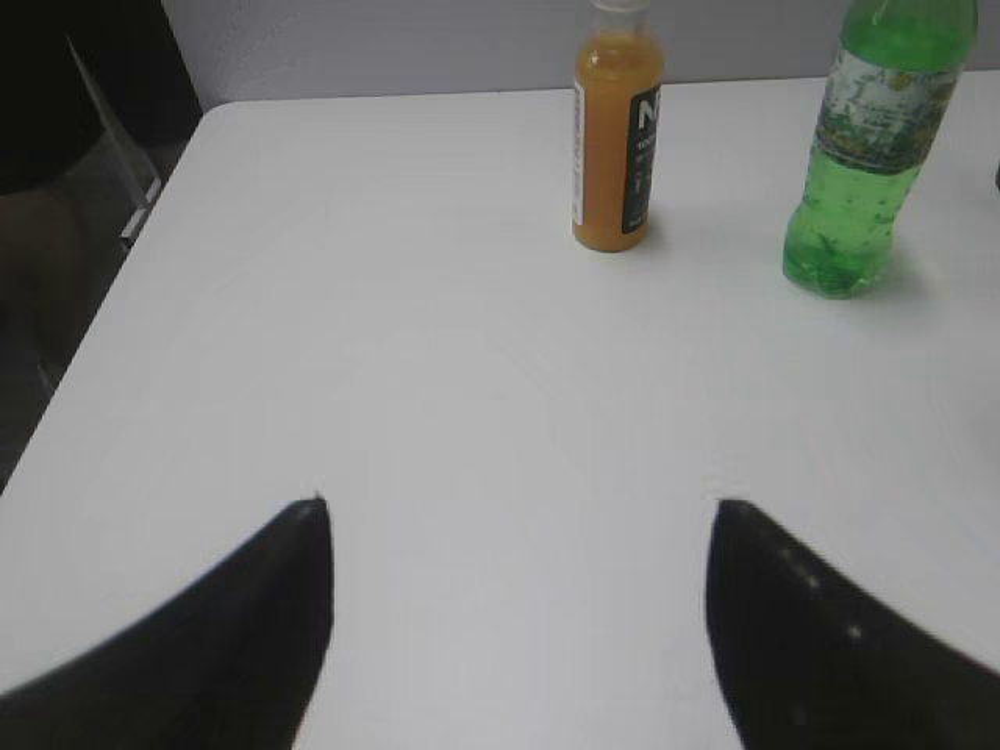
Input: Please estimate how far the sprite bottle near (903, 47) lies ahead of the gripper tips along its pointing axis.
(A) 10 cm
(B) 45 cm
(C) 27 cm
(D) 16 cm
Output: C
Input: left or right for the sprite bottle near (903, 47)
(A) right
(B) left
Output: A
